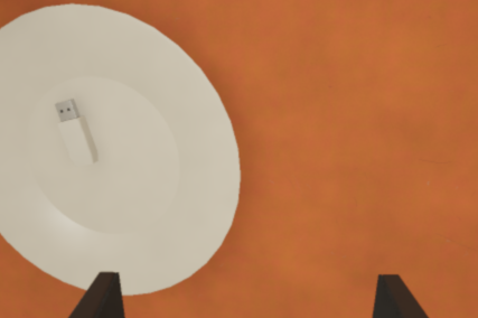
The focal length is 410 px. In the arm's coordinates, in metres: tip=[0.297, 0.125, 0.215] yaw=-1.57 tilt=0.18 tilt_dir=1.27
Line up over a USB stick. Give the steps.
USB stick: pixel (76, 134)
Spot straight below the gripper: (284, 161)
Offset right in the image ≈ -0.132 m
Offset up in the image ≈ 0.014 m
Image right, in the arm's axes = (cos(yaw), sin(yaw)) = (cos(-1.57), sin(-1.57)) = (0.001, -1.000)
Image up, in the arm's axes = (-sin(yaw), cos(yaw)) = (1.000, 0.001)
Move = offset right × image right + offset up × image up = -0.132 × (0.001, -1.000) + 0.014 × (1.000, 0.001) = (0.014, 0.132) m
New position = tip + move = (0.297, 0.125) + (0.014, 0.132) = (0.311, 0.257) m
Distance to move = √(0.014² + 0.132²) = 0.133 m
Lined up before the move (within 0.02 m)? 0.133 ≥ 0.02, so no
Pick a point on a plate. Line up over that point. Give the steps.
Plate: pixel (137, 132)
Spot straight below the gripper: (284, 161)
Offset right in the image ≈ -0.095 m
Offset up in the image ≈ 0.015 m
Image right, in the arm's axes = (cos(yaw), sin(yaw)) = (cos(-1.57), sin(-1.57)) = (0.001, -1.000)
Image up, in the arm's axes = (-sin(yaw), cos(yaw)) = (1.000, 0.001)
Move = offset right × image right + offset up × image up = -0.095 × (0.001, -1.000) + 0.015 × (1.000, 0.001) = (0.015, 0.095) m
New position = tip + move = (0.297, 0.125) + (0.015, 0.095) = (0.312, 0.220) m
Distance to move = √(0.015² + 0.095²) = 0.096 m
Lined up before the move (within 0.02 m)? 0.096 ≥ 0.02, so no
